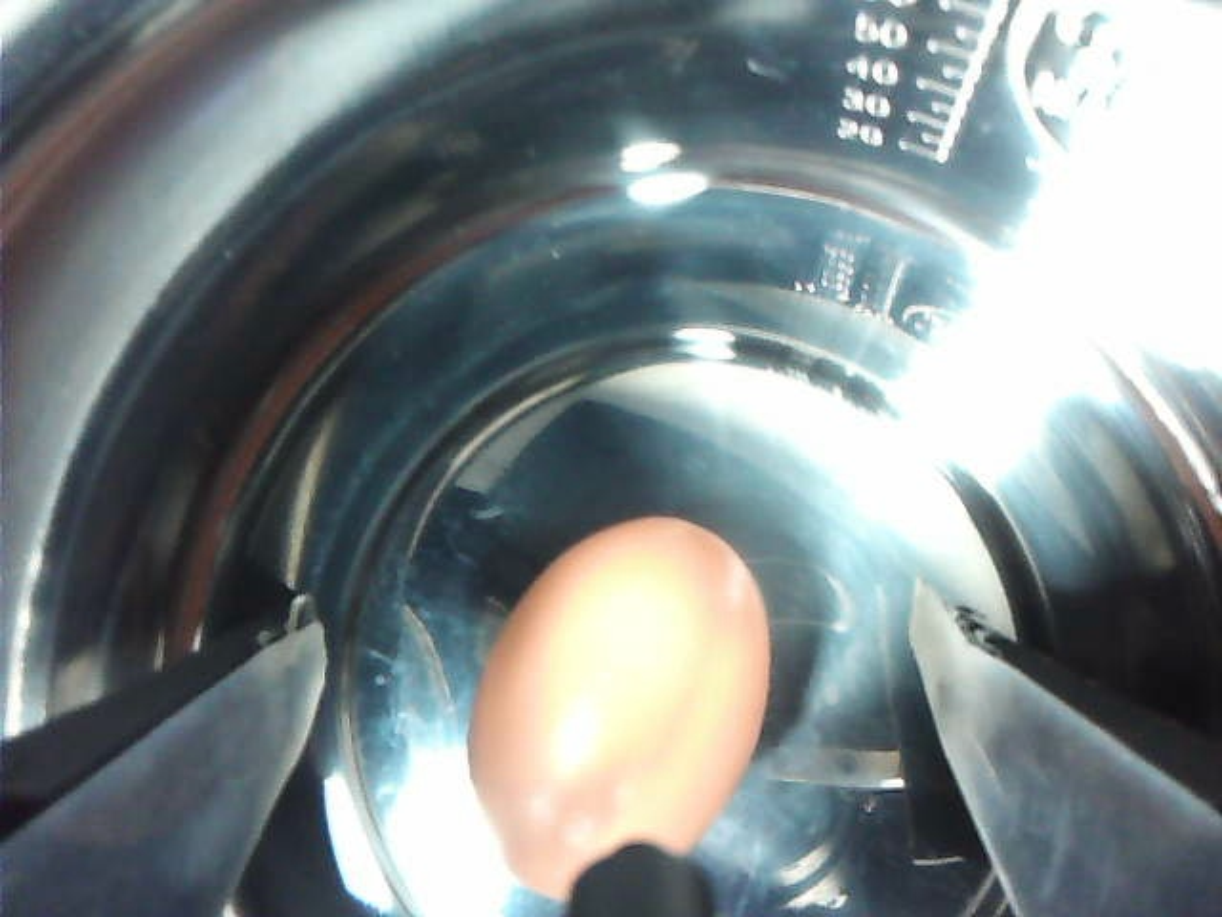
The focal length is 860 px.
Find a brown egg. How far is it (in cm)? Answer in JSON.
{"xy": [621, 698], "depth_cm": 11.3}
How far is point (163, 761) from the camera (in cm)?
7.1
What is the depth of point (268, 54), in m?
0.091
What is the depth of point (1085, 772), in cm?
7.6
